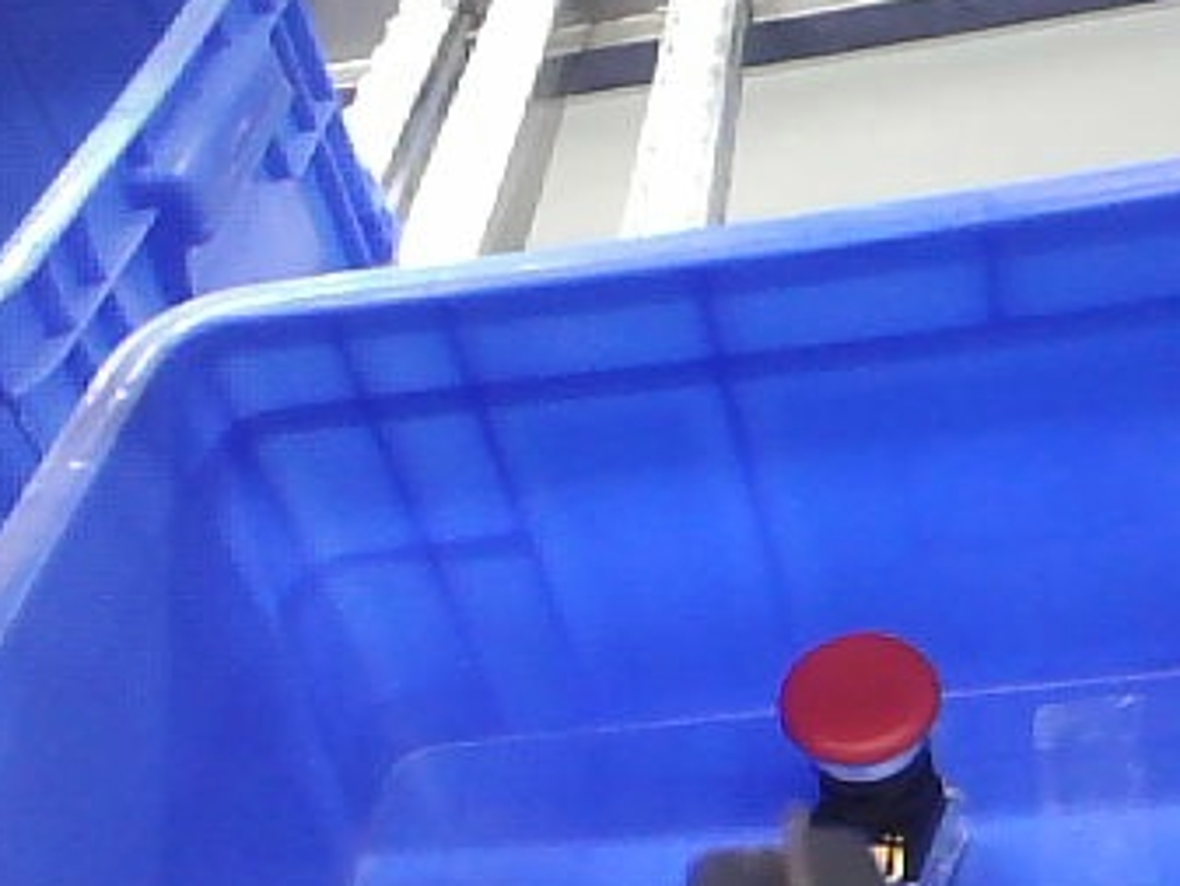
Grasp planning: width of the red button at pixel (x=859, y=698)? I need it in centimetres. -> 3.7cm, roughly.
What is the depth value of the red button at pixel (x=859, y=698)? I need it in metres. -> Depth: 0.408m.
